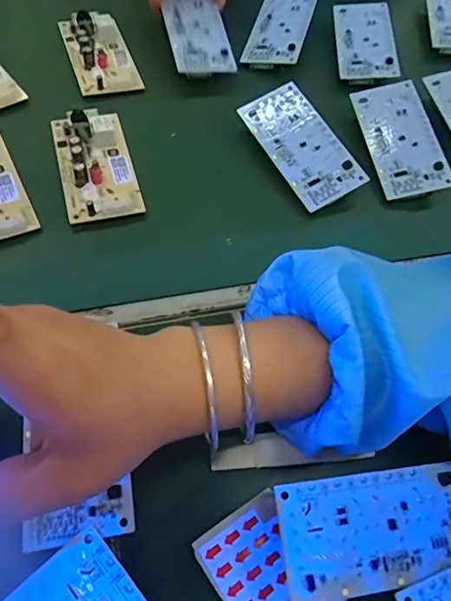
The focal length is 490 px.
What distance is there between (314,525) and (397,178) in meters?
0.27

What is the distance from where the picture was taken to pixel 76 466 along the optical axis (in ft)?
0.53

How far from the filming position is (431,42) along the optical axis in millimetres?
496

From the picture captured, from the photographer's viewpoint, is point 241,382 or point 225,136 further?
point 225,136

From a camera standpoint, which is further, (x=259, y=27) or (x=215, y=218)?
(x=259, y=27)

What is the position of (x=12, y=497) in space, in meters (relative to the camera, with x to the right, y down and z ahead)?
(-0.068, 0.063, 0.157)

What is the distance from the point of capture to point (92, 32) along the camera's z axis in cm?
45.3

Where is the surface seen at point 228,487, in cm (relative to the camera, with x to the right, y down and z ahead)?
(0.2, 10.5, 27.6)

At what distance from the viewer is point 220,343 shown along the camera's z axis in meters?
0.22

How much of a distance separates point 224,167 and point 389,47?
0.712ft

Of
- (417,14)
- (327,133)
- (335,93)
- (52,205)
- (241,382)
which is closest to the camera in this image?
(241,382)

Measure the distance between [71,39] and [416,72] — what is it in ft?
1.16

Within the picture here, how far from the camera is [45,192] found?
1.200ft

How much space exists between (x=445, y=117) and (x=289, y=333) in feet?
1.01

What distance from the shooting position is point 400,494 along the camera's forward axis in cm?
26.3

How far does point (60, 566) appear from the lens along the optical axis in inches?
9.16

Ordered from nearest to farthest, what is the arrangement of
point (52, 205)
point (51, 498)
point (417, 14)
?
point (51, 498), point (52, 205), point (417, 14)

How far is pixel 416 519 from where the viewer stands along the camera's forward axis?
260 millimetres

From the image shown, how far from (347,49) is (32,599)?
0.50 metres

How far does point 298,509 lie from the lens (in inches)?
9.93

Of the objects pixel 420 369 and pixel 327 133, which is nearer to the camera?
pixel 420 369

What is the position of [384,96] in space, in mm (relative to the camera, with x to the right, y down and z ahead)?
(137, -176, 421)

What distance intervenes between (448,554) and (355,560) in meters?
0.05
